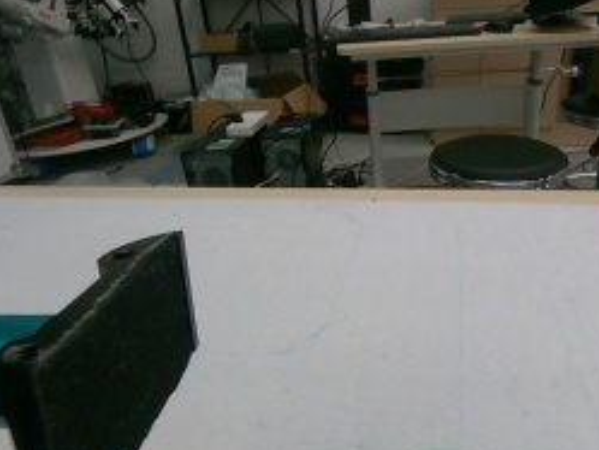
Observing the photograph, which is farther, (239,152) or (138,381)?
(239,152)

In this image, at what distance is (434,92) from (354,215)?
158.0cm

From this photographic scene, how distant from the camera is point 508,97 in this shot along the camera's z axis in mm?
1864

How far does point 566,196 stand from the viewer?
41.6 centimetres

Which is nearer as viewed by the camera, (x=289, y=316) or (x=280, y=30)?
(x=289, y=316)

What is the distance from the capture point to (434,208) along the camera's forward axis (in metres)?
0.41

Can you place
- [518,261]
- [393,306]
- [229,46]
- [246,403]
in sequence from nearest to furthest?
[246,403] → [393,306] → [518,261] → [229,46]

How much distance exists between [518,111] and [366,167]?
763 millimetres

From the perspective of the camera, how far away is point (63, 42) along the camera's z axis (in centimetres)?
297.6

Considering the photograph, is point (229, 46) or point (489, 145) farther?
point (229, 46)

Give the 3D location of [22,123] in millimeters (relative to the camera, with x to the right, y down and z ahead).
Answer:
(-1363, -504, 2823)

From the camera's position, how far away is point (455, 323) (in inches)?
10.68

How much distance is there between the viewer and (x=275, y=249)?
1.224 feet

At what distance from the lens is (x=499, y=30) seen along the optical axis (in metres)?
1.47

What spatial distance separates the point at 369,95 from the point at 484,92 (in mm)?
440

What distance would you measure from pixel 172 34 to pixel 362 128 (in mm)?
1354

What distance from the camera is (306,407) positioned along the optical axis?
9.10 inches

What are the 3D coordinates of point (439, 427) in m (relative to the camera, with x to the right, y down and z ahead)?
(0.058, 0.084, 0.210)

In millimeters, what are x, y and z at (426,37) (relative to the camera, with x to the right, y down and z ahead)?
(364, -534, 1455)

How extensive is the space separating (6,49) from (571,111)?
8.599ft

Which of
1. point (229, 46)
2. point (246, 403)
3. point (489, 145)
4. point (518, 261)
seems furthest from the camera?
point (229, 46)

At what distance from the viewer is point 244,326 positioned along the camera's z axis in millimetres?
294

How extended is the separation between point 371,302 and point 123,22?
305.1 cm
